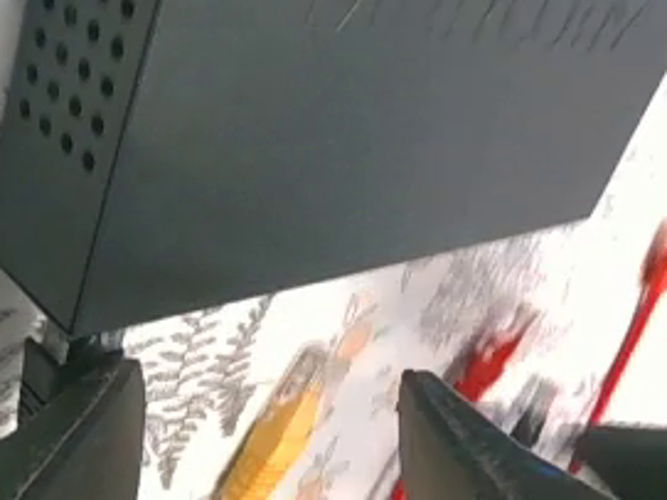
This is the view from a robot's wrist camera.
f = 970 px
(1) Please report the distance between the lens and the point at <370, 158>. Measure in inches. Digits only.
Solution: 6.2
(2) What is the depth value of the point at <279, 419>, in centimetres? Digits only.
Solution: 23.4
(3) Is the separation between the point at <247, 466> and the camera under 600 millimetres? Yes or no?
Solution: yes
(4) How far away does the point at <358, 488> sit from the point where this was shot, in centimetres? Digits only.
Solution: 30.5
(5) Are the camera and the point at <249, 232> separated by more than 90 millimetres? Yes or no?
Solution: yes
